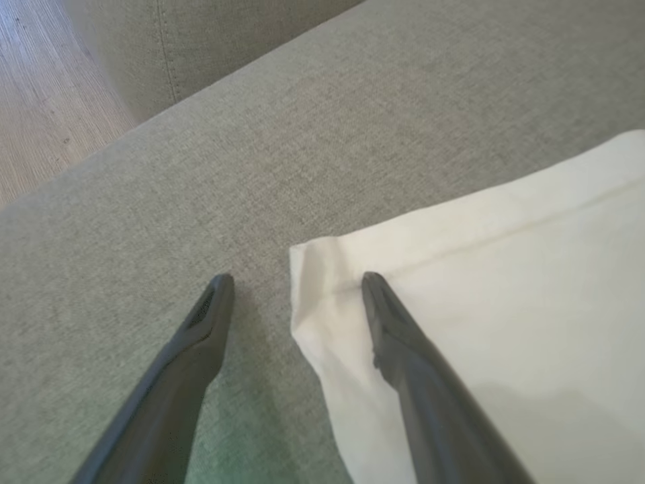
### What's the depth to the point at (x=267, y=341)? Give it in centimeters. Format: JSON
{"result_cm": 10.2}

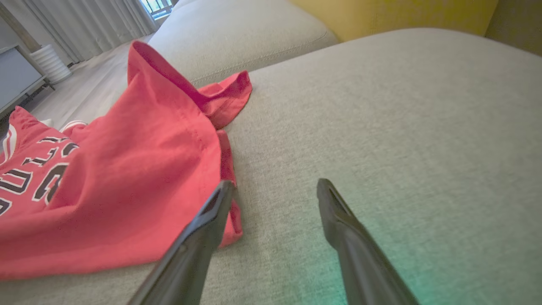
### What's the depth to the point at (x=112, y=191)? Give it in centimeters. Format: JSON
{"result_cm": 12.6}

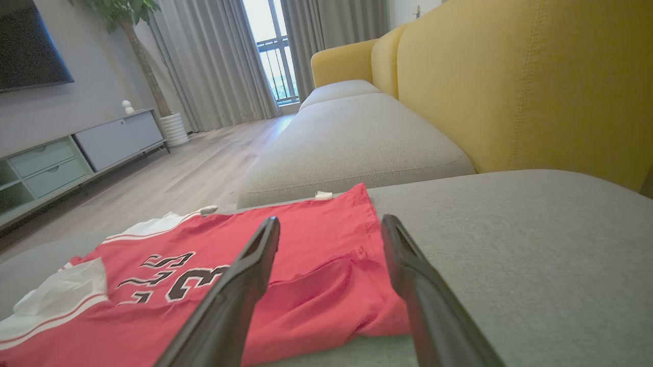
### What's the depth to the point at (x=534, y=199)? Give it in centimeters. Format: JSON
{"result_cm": 29.6}

